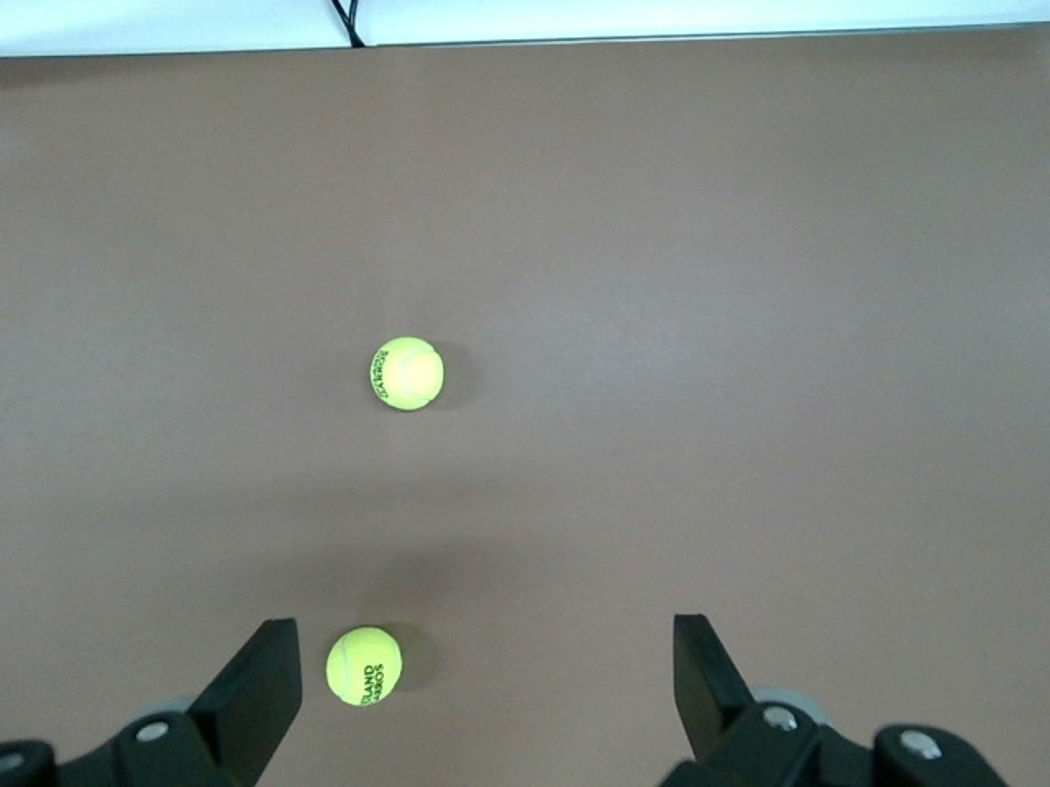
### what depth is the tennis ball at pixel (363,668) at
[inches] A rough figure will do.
It's 22 inches away.

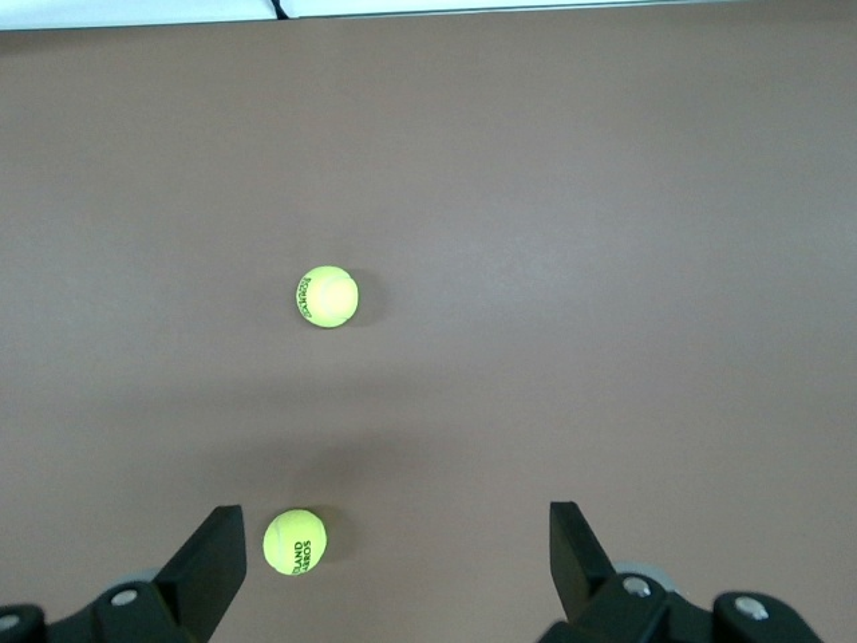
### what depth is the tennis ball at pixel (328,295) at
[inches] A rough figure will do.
It's 21 inches away.

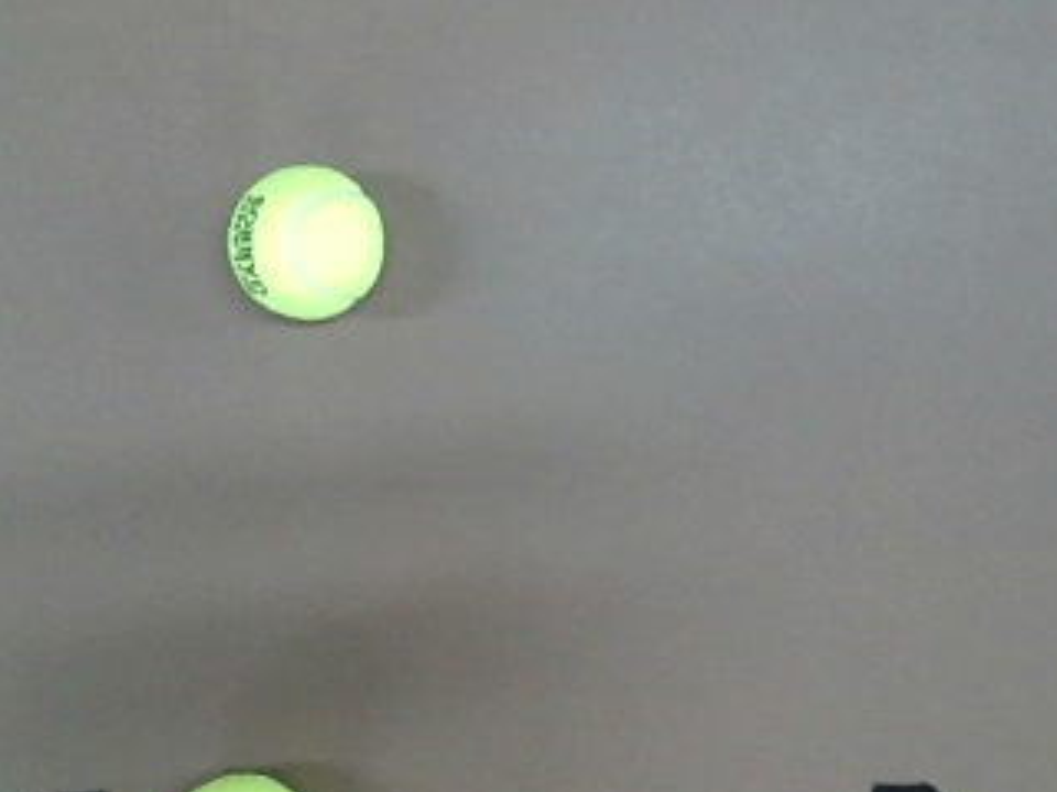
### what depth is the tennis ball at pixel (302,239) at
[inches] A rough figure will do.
It's 21 inches away.

